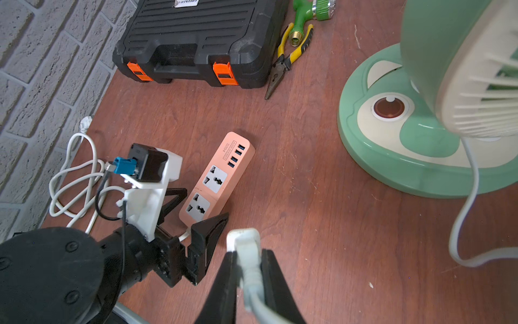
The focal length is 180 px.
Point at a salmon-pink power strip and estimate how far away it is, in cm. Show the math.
Position in the image: (205, 201)
Edges: (203, 174), (231, 191)
Size in the image = sqrt((231 - 203)^2 + (191 - 174)^2) = 33 px
Physical size: about 5.5 cm
Depth = focal length * physical size / size in the image = 180 * 5.5 / 33 = 30.0 cm
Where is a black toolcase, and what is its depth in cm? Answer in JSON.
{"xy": [175, 43], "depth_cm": 37.0}
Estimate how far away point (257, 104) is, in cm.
35.6
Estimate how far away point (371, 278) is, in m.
0.23
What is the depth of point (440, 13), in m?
0.09
